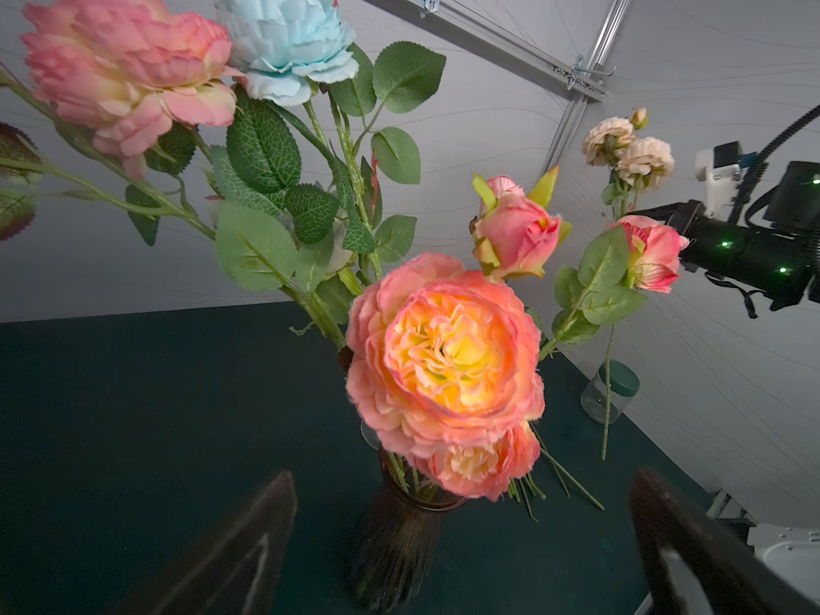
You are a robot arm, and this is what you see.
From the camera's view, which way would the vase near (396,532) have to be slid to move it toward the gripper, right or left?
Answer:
right
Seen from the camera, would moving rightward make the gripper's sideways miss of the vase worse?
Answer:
yes
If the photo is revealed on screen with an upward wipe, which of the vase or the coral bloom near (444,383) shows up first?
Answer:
the vase
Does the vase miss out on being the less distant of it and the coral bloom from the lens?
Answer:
yes
